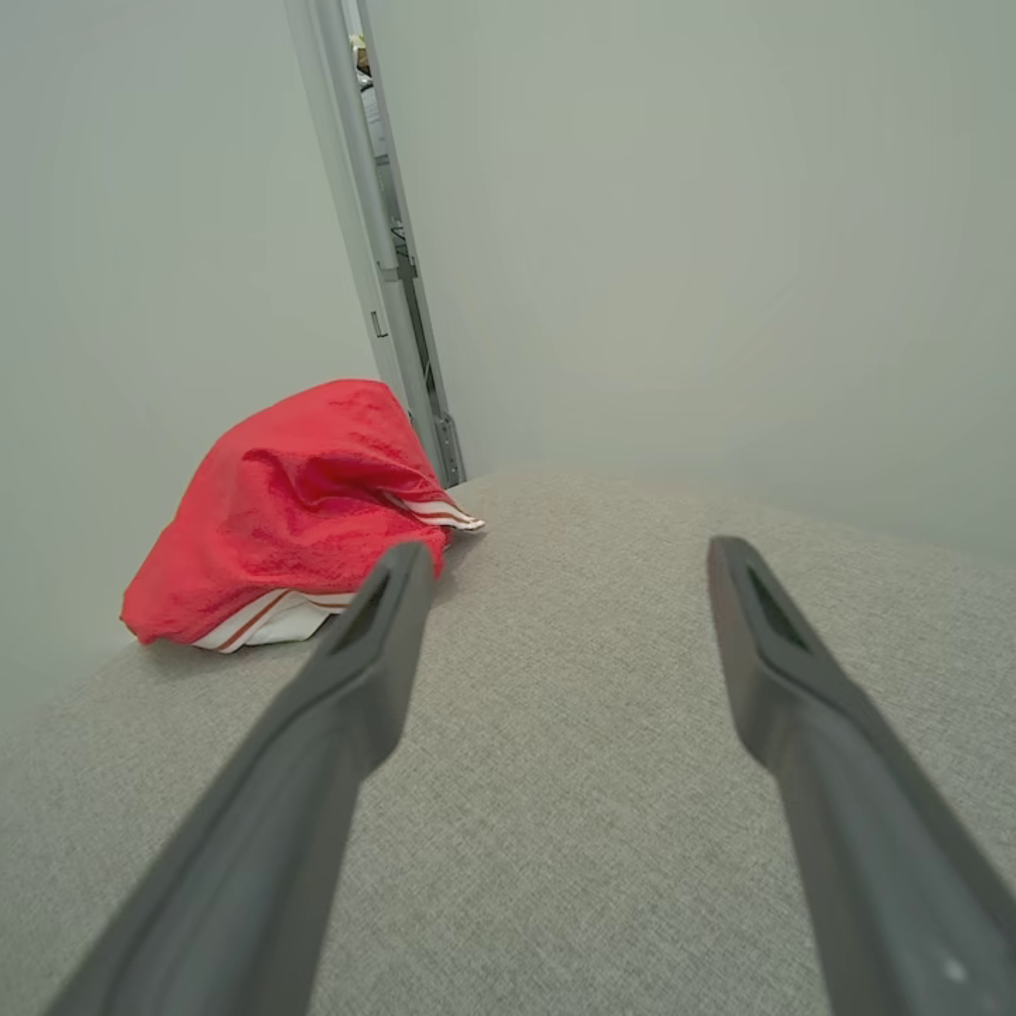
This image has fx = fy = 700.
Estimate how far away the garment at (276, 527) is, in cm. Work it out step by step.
Actual size ≈ 20.5 cm
Endpoints: (123, 602), (424, 456)
Size in the image = √((424 − 123)² + (602 − 456)²) = 335 px
Depth = focal length × actual size ÷ size in the image = 700 × 20.5 ÷ 335 = 42.8 cm
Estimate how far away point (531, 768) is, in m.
0.296
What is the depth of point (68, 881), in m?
0.300
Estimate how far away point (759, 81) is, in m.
0.668
